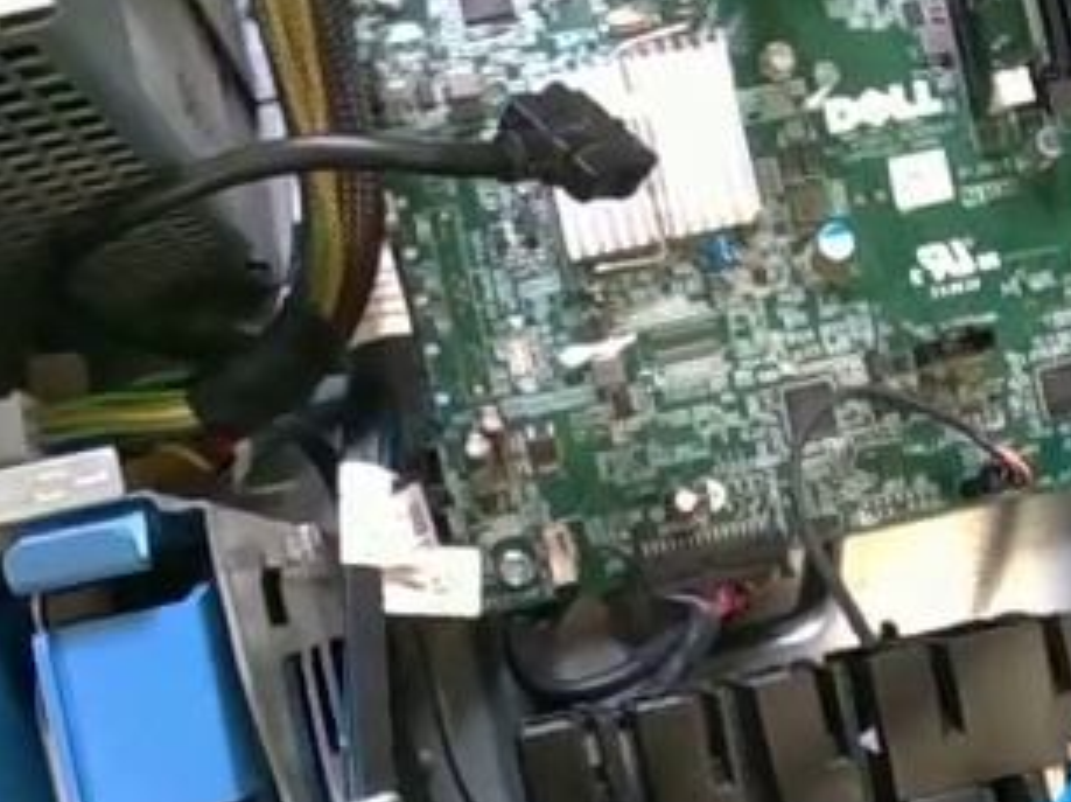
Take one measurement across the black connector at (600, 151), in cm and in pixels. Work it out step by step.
Actual size ≈ 2.9 cm
Edges: (501, 118), (654, 169)
Size in the image = sqrt((654 - 501)^2 + (169 - 118)^2) = 161 px
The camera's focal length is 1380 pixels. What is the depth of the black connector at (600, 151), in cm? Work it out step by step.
Depth = focal length * actual size / size in the image = 1380 * 2.9 / 161 = 24.9 cm
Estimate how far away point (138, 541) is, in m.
0.17
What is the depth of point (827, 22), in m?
0.31
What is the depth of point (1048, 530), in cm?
32.9
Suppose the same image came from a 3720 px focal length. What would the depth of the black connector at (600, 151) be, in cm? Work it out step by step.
Depth = focal length * actual size / size in the image = 3720 * 2.9 / 161 = 67.0 cm
